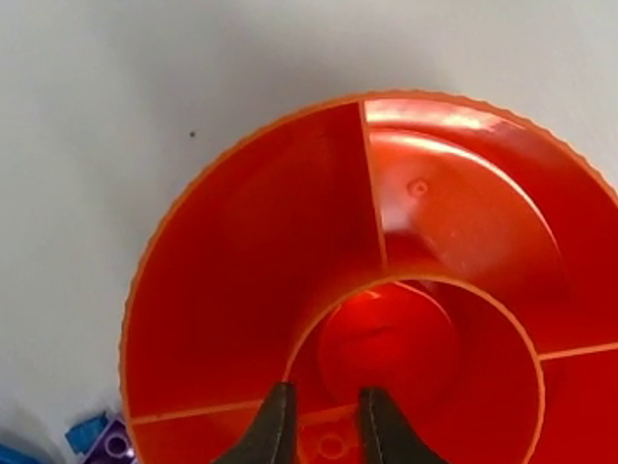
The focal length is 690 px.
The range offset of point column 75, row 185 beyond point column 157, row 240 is 9.4 centimetres.
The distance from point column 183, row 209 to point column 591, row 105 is 17.2 centimetres.
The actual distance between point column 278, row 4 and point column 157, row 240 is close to 12.7 centimetres.
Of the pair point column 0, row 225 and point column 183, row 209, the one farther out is point column 0, row 225.
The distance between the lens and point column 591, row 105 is 26.6 centimetres.
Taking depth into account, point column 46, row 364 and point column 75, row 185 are 7.3 centimetres apart.
